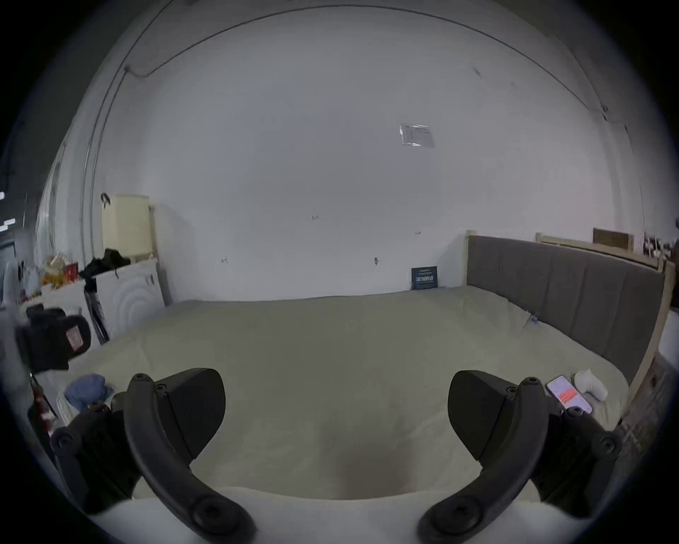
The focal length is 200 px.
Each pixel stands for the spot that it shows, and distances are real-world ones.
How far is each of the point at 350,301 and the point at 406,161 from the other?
0.892 metres

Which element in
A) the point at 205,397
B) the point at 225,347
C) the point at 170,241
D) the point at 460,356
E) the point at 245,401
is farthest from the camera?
the point at 170,241

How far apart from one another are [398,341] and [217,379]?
0.623 metres

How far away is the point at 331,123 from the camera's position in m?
1.011

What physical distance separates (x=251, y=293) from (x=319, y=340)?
30.02 inches

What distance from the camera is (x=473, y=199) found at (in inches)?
42.54

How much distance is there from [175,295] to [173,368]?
111.4 centimetres

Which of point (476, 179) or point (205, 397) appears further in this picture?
point (476, 179)

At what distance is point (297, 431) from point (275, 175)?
1.225 meters

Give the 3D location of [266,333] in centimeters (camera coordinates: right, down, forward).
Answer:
(-28.7, 24.0, 73.8)

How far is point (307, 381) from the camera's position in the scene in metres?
0.468

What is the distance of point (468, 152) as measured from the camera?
1015 millimetres

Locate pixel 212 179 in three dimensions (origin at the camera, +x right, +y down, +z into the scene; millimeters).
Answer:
(-852, -627, 1083)

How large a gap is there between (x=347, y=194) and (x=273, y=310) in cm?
76.0

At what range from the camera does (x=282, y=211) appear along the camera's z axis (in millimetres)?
1132

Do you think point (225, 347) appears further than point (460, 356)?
Yes

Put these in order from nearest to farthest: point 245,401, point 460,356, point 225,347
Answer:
1. point 245,401
2. point 460,356
3. point 225,347

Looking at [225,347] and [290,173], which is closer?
[225,347]

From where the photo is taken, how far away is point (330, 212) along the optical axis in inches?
44.47

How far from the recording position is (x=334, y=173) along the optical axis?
1.083 meters

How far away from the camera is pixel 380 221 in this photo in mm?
1135

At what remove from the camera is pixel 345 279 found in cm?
120.4

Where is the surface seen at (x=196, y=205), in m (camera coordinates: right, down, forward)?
(-0.999, -0.465, 1.120)
